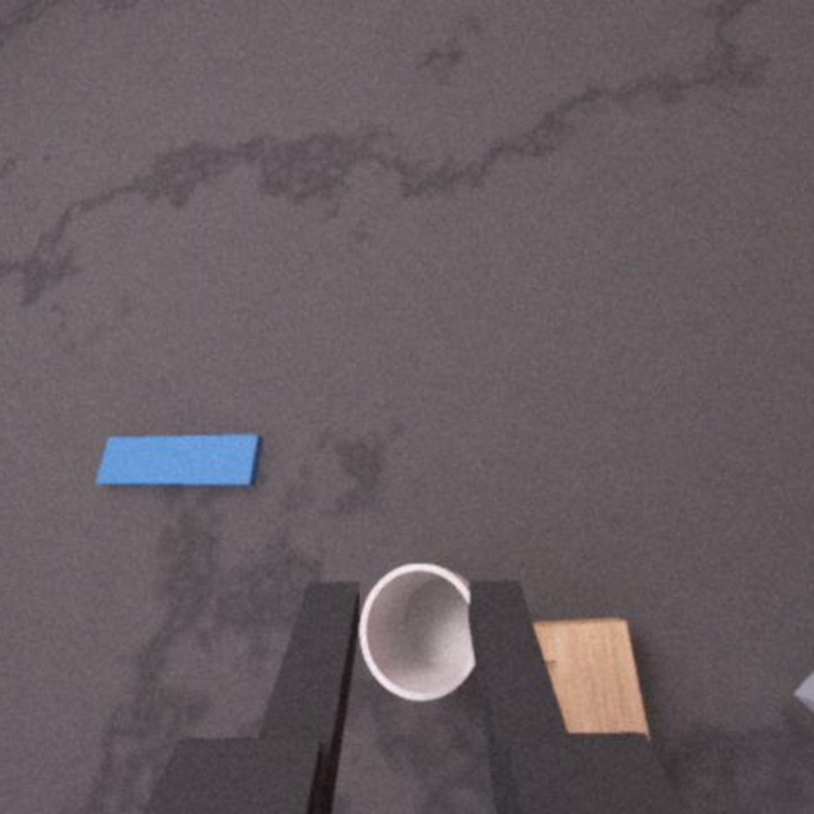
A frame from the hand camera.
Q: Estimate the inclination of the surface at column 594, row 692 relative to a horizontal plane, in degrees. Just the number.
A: 0
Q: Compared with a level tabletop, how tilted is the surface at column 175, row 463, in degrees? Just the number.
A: 0
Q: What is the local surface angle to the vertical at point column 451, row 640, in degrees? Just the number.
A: 90
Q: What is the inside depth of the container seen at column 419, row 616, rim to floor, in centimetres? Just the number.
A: 4.3
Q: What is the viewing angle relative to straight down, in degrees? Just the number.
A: 25
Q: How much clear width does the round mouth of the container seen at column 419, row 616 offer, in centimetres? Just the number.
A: 3.7
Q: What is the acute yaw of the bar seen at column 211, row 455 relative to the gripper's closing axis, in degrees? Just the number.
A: 3
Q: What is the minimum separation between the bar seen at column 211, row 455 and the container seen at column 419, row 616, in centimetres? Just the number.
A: 9.4
